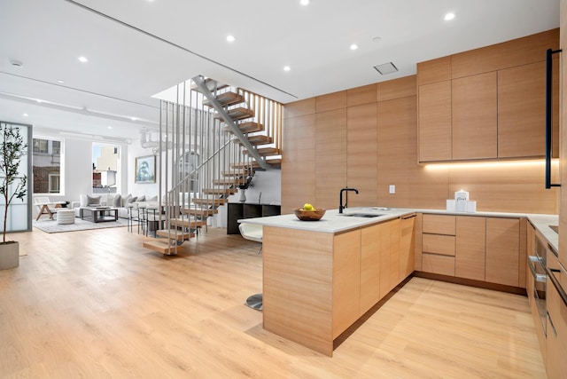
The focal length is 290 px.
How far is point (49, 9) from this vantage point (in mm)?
2723

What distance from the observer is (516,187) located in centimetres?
333

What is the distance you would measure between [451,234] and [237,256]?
3.21 meters

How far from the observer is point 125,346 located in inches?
81.9

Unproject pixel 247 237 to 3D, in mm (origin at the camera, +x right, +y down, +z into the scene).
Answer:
(-394, 525, 3133)

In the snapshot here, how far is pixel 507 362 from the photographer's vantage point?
192 centimetres

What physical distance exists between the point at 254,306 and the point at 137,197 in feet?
31.6

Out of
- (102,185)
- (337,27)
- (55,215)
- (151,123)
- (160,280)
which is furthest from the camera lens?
(102,185)

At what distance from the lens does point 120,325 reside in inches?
94.7

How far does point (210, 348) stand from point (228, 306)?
0.72m

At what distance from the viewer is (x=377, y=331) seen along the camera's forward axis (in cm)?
234

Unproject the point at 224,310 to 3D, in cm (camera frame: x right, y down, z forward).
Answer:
(-56, 115, 272)

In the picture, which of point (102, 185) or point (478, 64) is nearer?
point (478, 64)

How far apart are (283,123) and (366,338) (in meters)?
4.26

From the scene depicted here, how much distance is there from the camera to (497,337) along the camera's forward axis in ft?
7.34

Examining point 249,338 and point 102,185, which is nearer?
point 249,338

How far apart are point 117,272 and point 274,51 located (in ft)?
11.7

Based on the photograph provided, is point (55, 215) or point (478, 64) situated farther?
point (55, 215)

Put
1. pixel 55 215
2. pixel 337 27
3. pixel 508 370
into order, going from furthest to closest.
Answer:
pixel 55 215
pixel 337 27
pixel 508 370

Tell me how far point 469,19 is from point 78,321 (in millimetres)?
4577

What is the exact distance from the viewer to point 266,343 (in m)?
2.13

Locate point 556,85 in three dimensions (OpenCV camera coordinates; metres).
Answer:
(2.86, -1.09, 2.99)

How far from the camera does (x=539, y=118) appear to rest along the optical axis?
306 centimetres
